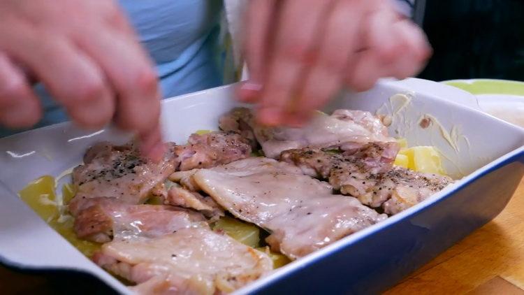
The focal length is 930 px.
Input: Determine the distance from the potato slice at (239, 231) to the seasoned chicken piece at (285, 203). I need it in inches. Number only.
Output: 1.4
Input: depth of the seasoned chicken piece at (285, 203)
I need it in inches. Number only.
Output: 24.1
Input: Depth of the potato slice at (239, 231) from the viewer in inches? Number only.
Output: 23.9
